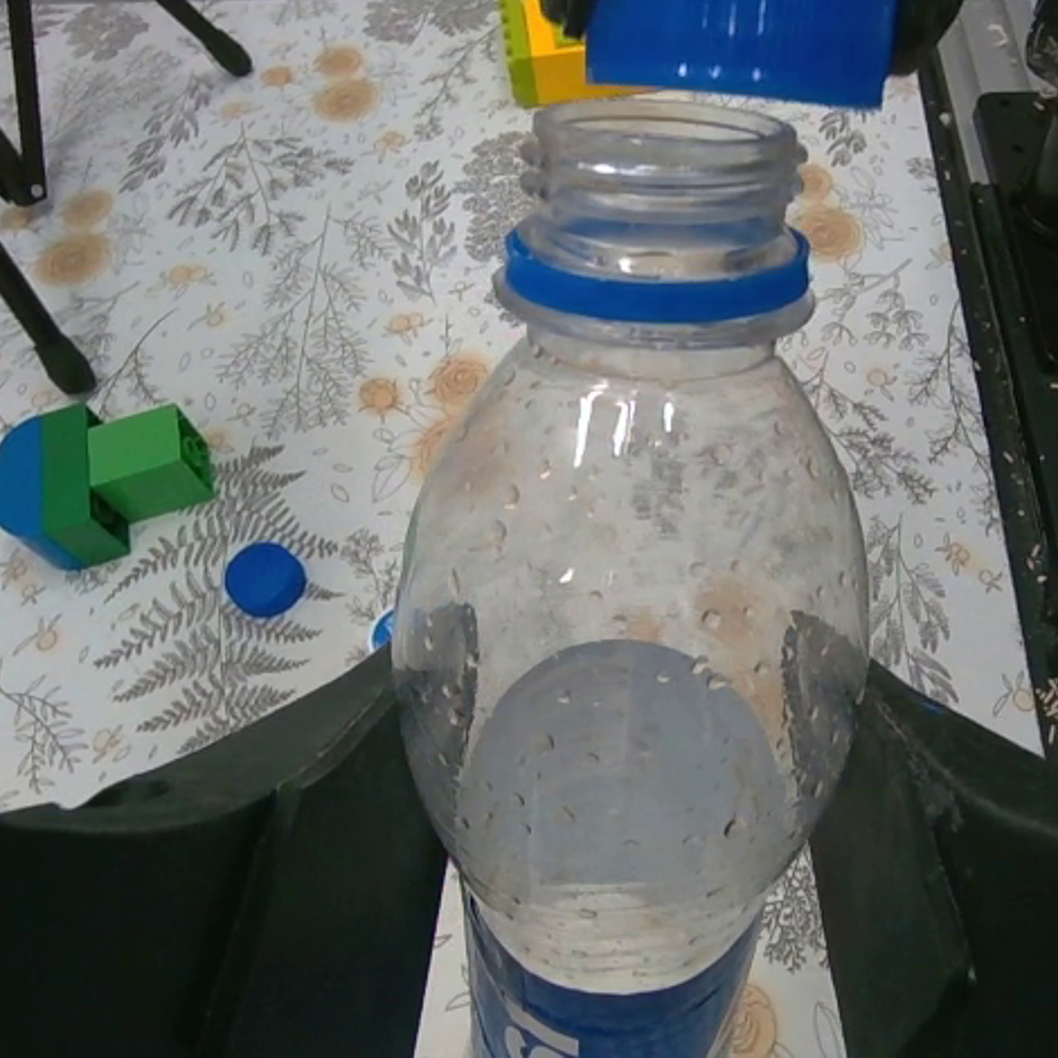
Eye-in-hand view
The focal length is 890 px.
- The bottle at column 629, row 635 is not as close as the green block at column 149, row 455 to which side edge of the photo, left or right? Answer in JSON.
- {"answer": "left"}
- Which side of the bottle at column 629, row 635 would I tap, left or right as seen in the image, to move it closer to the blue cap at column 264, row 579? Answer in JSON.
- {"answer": "right"}
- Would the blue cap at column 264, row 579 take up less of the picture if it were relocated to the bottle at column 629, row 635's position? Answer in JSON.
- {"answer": "no"}
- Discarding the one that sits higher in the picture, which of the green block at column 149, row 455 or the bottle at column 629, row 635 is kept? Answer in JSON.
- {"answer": "the bottle"}
